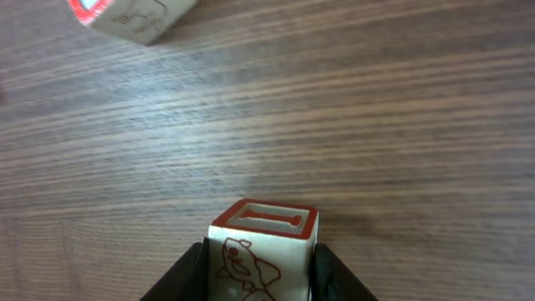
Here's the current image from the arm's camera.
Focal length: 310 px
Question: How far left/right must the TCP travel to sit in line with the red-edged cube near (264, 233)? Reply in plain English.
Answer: Lining my fingers up with the red-edged cube near (264, 233) takes a sideways move of 1 mm right.

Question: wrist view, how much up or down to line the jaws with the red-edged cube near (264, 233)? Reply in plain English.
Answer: The end-effector-frame vertical offset from the gripper line to the red-edged cube near (264, 233) comes out to 14 mm up.

